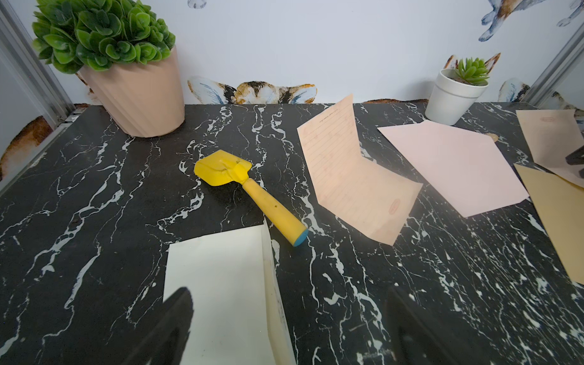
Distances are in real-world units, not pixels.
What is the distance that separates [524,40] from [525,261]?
21.65 inches

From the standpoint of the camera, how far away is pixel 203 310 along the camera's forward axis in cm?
20.1

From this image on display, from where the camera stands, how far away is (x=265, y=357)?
181 mm

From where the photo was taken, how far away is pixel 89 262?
8.76 inches

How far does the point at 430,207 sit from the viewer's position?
0.308 meters

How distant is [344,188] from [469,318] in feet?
0.613

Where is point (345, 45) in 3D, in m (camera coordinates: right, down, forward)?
(0.115, -0.275, 0.449)

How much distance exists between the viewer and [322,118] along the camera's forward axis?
0.282 m

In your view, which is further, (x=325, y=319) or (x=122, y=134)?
(x=122, y=134)

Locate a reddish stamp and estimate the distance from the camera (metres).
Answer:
(394, 206), 0.303 metres

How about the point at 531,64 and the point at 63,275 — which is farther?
the point at 531,64

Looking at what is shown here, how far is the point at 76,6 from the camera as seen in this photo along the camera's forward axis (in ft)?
0.785

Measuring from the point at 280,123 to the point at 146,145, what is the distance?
23.9 centimetres

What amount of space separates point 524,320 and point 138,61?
513mm

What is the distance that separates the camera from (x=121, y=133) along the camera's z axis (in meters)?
0.372

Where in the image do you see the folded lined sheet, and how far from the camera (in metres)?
(351, 176), 0.339 metres

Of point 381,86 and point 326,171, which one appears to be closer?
point 326,171

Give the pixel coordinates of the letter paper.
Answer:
(551,137)

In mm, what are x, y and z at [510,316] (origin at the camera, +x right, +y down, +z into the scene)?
(221, 126, 219)

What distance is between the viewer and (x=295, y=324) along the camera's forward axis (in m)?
0.199
